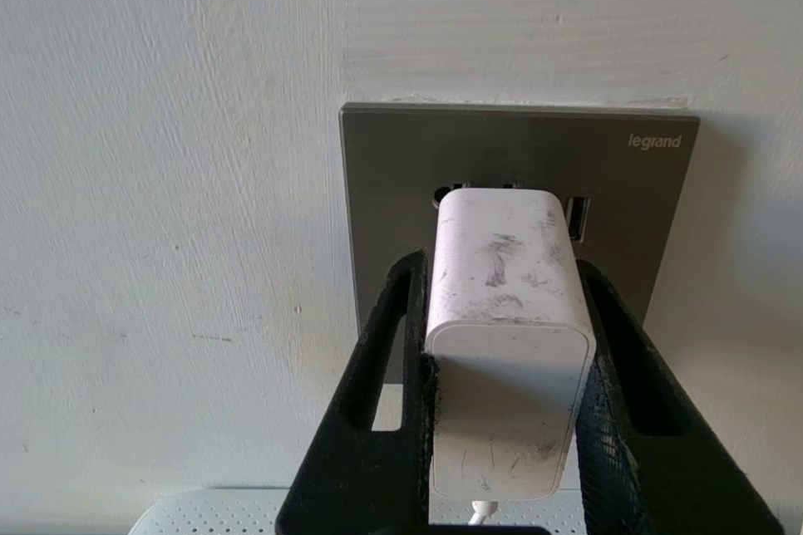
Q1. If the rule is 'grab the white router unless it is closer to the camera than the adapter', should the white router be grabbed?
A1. yes

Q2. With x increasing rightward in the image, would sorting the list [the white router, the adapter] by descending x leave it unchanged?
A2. no

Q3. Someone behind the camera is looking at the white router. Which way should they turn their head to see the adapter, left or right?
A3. right

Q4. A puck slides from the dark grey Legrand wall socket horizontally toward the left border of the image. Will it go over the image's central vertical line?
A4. yes

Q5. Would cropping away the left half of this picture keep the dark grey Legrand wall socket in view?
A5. yes

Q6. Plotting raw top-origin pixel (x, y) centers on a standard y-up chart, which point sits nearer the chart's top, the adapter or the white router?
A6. the white router

